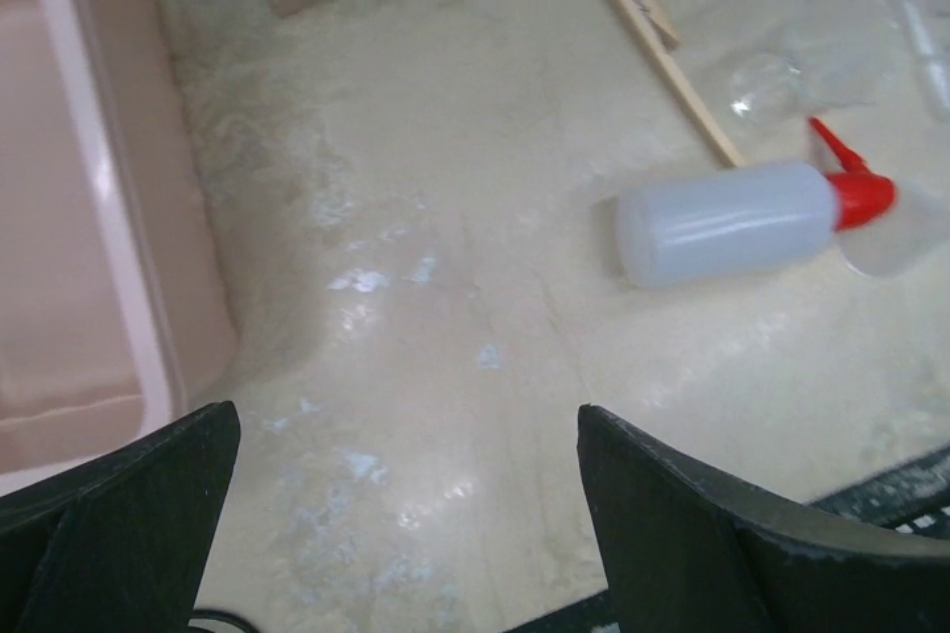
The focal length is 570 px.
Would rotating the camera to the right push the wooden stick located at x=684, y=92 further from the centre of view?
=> No
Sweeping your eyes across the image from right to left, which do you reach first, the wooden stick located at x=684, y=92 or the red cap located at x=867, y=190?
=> The red cap
